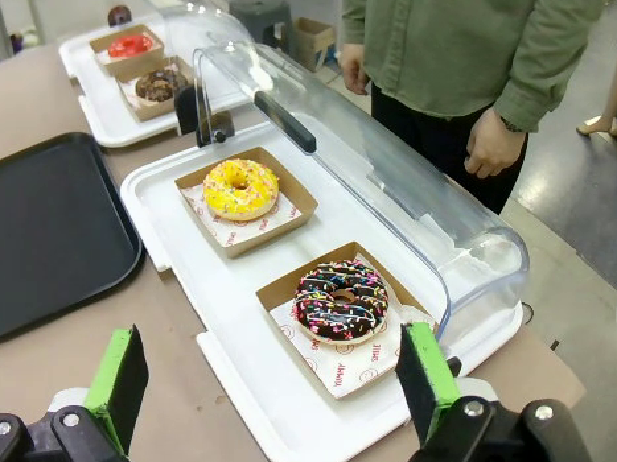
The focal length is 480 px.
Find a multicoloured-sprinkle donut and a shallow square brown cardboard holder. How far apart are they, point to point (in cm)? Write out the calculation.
Multicoloured-sprinkle donut: pixel (341, 304), depth ≈ 45.1 cm
Shallow square brown cardboard holder: pixel (293, 189), depth ≈ 59.5 cm
Difference in the image plane ≈ 12.0 cm
Depth difference = 59.5 - 45.1 = 14.4 cm
Total distance = √(difference in the image plane² + depth difference²) = √(12.0² + 14.4²) = 18.7 cm
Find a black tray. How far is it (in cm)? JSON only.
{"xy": [44, 238], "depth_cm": 56.8}
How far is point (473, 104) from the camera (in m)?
0.716
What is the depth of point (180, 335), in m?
0.471
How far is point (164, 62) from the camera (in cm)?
89.2
